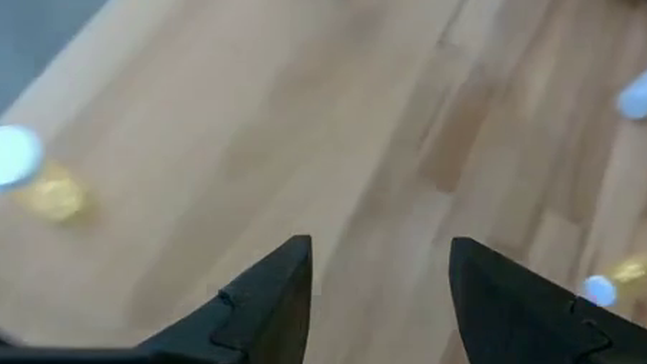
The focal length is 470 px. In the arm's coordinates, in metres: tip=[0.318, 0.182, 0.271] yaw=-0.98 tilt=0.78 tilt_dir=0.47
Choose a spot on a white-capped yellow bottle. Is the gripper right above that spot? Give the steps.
White-capped yellow bottle: at (7, 166)
Going straight down, the gripper lands at: (320, 350)
Gap right in the picture ≈ -0.136 m
Gap up in the picture ≈ 0.052 m
Picture right, in the arm's axes = (cos(yaw), sin(yaw)) = (cos(-0.98), sin(-0.98)) = (0.557, -0.830)
Picture up, in the arm's axes = (-sin(yaw), cos(yaw)) = (0.830, 0.557)
Move = gap right · picture right + gap up · picture up = -0.136 · (0.557, -0.830) + 0.052 · (0.830, 0.557) = (-0.033, 0.142) m
Goal = tip + move = (0.318, 0.182) + (-0.033, 0.142) = (0.285, 0.324) m
Length of the move = √((-0.033)² + 0.142²) = 0.146 m
Lined up (within 0.02 m)? 0.146 ≥ 0.02, so no
